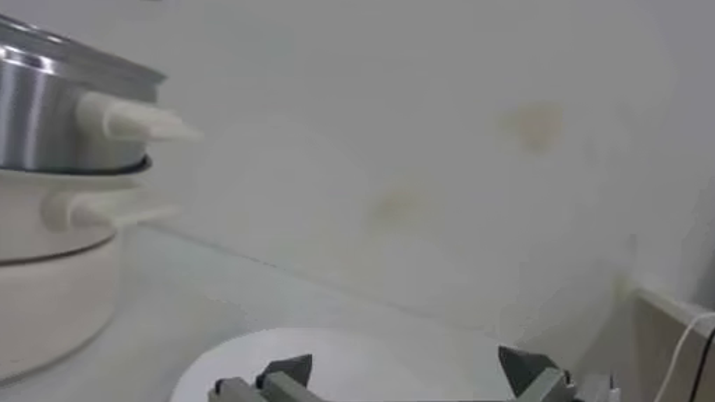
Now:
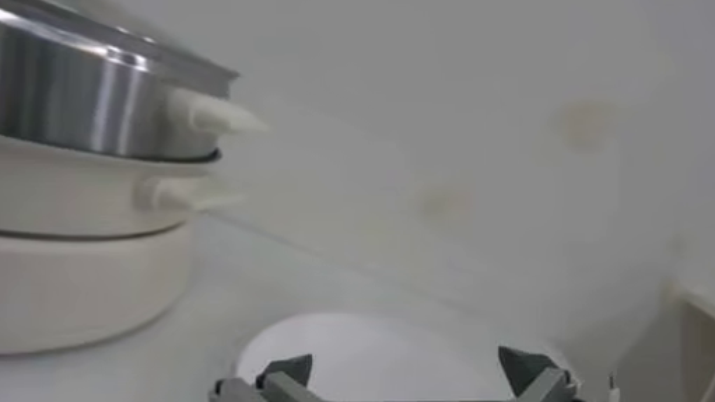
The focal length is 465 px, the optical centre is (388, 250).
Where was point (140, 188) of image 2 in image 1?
[49, 205]
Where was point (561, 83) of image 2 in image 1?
[510, 84]
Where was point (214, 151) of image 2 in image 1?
[142, 161]
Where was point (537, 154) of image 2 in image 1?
[490, 156]
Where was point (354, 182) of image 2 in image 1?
[305, 189]
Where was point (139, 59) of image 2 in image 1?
[43, 61]
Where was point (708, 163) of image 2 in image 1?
[654, 161]
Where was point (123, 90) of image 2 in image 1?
[27, 96]
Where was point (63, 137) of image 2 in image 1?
out of view
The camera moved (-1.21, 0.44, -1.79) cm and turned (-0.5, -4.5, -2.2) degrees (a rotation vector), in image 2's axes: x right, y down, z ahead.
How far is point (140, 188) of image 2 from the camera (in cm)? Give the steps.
Match in image 1: (49, 205)
Lens distortion: small
Corrected for the turn = (49, 205) rotated by (0.5, 4.5, 2.2) degrees = (104, 192)
Shift in x = 104 − 140 = -36 px
Pixels from centre = 104 − 388 = -284 px
Depth = (focal length × move right − pixels from centre × move ahead) ÷ shift = (465 × (-1.21) − (-284) × (-1.79)) ÷ (-36) = (-562.65 − 508.36) ÷ (-36) = -1071.01 ÷ (-36) = 29.8 cm
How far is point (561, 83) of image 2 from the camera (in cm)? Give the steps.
Match in image 1: (510, 84)
Lens distortion: small
Corrected for the turn = (510, 84) rotated by (0.5, 4.5, 2.2) degrees = (557, 81)
Shift in x = 557 − 561 = -4 px, too small to triangulate
Depth ≈ 63.9 cm
